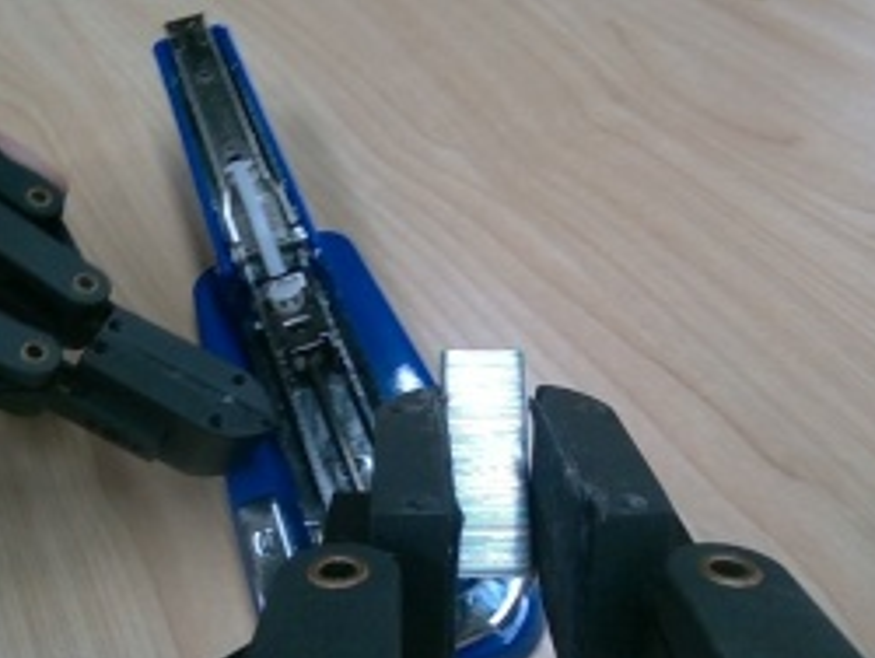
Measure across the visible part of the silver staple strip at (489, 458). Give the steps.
True size ≈ 2.9 cm
Endpoints: (481, 352), (498, 575)
Size in the image = √((498 - 481)² + (575 - 352)²) = 224 px
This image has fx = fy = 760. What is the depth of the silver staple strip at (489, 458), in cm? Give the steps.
Depth = focal length · true size / size in the image = 760 · 2.9 / 224 = 9.8 cm
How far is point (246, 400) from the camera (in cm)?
18.5
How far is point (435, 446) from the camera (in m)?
0.085
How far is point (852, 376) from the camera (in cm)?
19.2
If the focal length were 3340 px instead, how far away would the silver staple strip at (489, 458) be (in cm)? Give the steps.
Depth = focal length · true size / size in the image = 3340 · 2.9 / 224 = 43.2 cm
